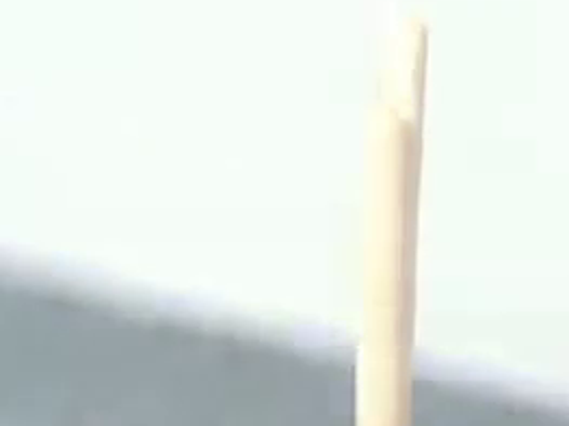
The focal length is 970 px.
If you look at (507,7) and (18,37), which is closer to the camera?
(507,7)

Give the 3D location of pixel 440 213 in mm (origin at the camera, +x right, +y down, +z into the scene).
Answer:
(76, -1, 479)

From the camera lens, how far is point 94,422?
0.472 meters

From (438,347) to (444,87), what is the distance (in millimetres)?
162

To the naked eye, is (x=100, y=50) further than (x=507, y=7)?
Yes

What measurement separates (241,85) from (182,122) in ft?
0.145

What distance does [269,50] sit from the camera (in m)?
0.455

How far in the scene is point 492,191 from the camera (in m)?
0.461

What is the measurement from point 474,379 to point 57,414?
0.653 feet

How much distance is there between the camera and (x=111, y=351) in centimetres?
50.3

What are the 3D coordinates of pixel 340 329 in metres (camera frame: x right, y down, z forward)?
(0.028, 0.060, 0.505)

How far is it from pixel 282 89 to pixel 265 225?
0.293 feet

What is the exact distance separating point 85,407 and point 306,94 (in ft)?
0.594

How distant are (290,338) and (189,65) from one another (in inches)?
5.53

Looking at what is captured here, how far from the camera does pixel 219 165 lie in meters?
0.512

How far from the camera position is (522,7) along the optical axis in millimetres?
395

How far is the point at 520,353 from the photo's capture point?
1.679 feet

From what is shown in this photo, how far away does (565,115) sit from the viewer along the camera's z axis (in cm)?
41.8

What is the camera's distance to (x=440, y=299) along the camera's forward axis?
51.3cm

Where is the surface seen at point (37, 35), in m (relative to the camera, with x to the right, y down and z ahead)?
(-0.113, -0.082, 0.499)
